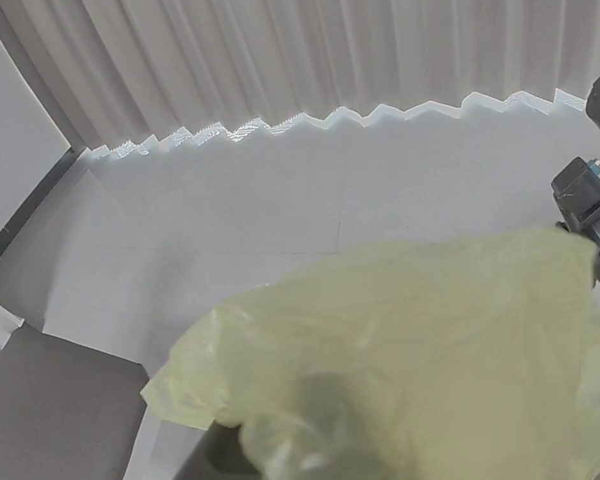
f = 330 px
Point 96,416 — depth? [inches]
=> approximately 15.0 inches
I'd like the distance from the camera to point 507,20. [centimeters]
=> approximately 90.0 centimeters
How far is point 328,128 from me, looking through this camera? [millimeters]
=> approximately 1397 millimeters
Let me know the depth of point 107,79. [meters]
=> approximately 1.371 meters
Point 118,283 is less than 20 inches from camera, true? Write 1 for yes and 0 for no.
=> 0
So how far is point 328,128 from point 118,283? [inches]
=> approximately 41.9 inches
